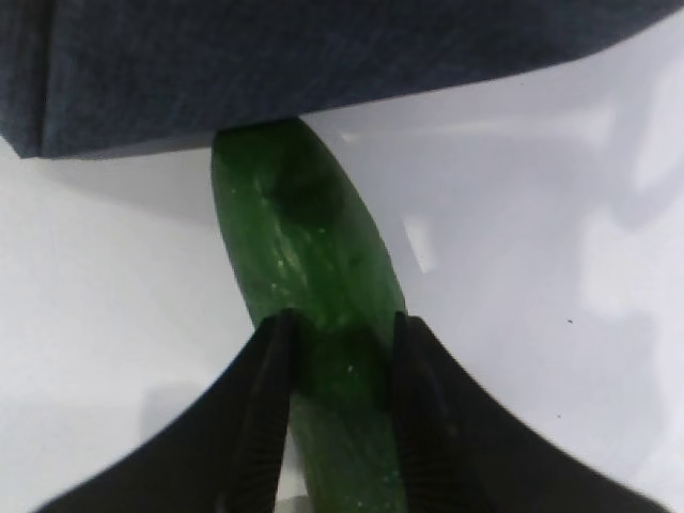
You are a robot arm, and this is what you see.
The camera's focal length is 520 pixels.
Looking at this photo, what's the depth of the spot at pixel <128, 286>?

Somewhere near 13.5 centimetres.

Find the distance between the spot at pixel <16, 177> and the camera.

Close to 12.4 centimetres.

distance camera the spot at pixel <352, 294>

11.4 centimetres, roughly.

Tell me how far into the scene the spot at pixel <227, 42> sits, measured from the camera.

The spot at pixel <227, 42> sits about 7.2 centimetres away.

